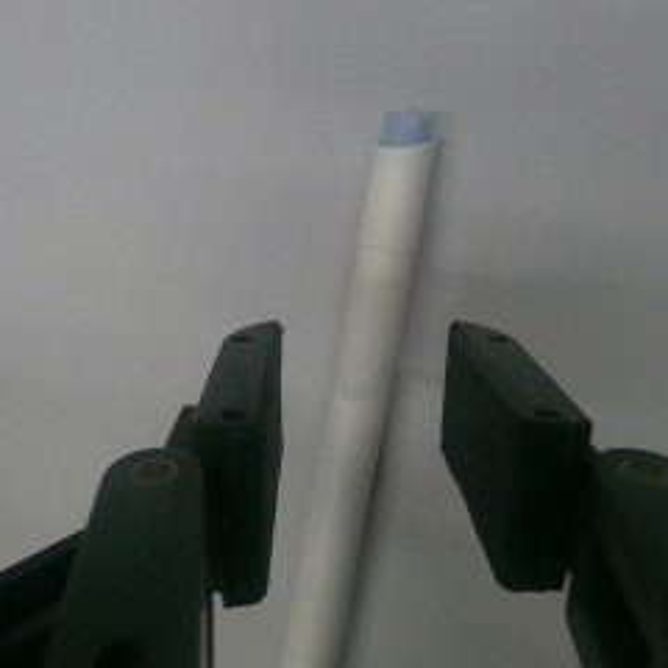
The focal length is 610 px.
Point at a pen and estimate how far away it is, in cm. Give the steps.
Position in the image: (366, 404)
Endpoints: (332, 385), (390, 396)
Span in pixels = √((390 - 332)² + (396 - 385)²) = 59 px
Physical span ≈ 1.3 cm
Distance from the camera = focal length × physical span / span in pixels = 610 × 1.3 / 59 = 13.4 cm
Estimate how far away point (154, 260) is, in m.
0.154
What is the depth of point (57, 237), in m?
0.163
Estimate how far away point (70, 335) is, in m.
0.163
